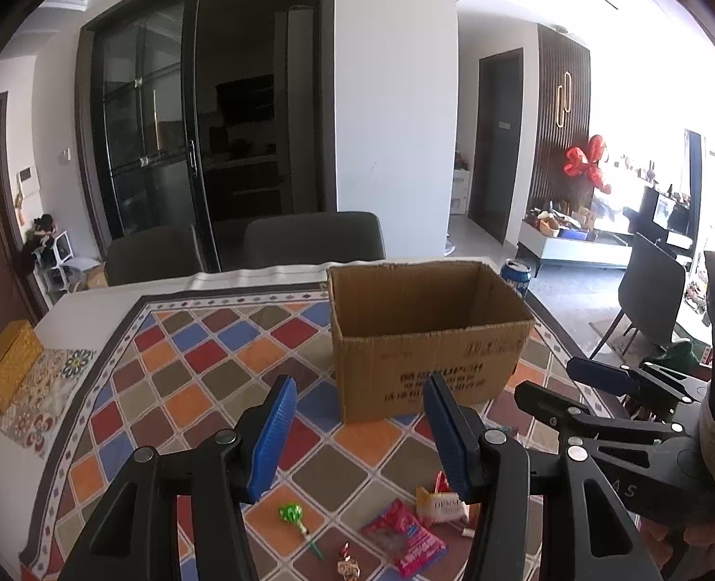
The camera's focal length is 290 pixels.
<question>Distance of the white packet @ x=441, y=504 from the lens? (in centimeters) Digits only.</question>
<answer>23.0</answer>
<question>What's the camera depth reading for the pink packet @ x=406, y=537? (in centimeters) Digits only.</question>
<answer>21.0</answer>
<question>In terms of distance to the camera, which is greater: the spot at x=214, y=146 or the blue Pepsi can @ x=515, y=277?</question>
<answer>spot at x=214, y=146</answer>
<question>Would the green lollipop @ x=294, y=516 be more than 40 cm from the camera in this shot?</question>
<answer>no</answer>
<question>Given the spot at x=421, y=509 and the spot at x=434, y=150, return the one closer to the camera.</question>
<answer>spot at x=421, y=509</answer>
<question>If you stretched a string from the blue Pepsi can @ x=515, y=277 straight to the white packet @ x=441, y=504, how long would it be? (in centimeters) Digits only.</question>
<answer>40.9</answer>
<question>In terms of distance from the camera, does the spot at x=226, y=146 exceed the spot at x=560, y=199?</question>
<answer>yes</answer>
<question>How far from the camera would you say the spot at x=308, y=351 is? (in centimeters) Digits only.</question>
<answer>47.1</answer>
